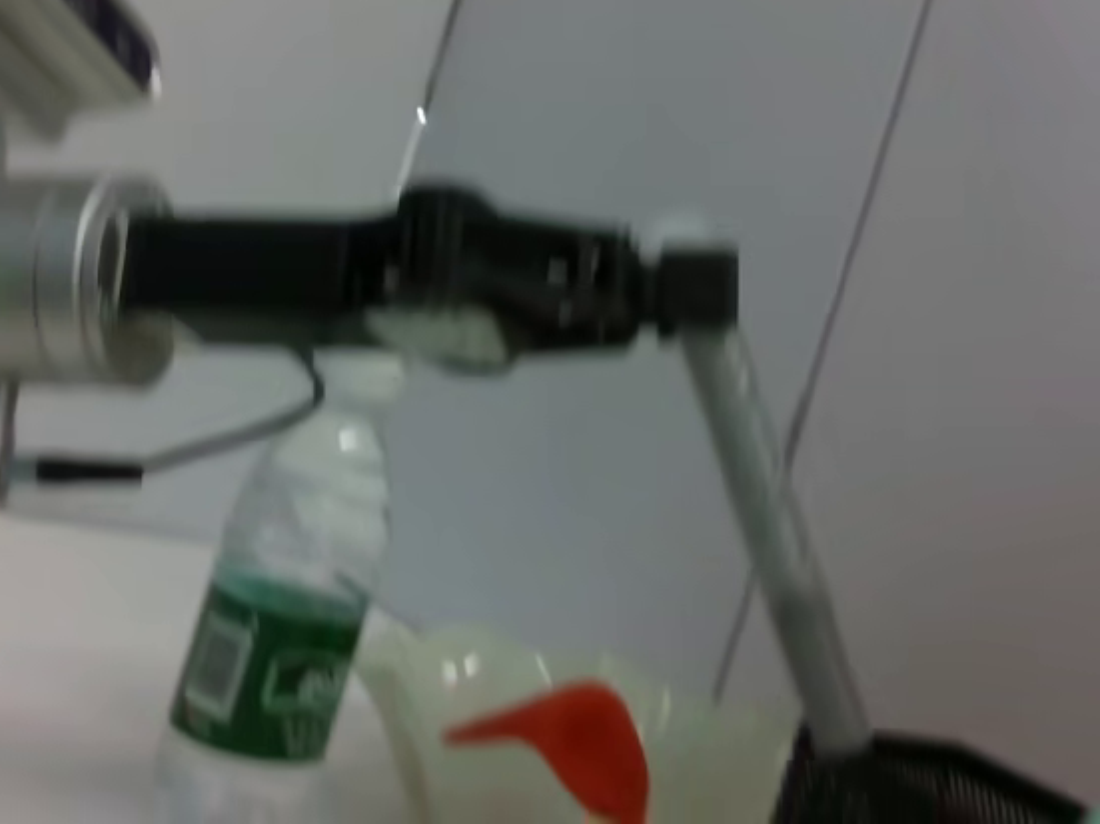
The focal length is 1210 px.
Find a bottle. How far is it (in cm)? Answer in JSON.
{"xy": [308, 529], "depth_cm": 42.8}
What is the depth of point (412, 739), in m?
0.450
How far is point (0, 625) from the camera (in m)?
0.580
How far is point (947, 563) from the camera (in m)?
0.543
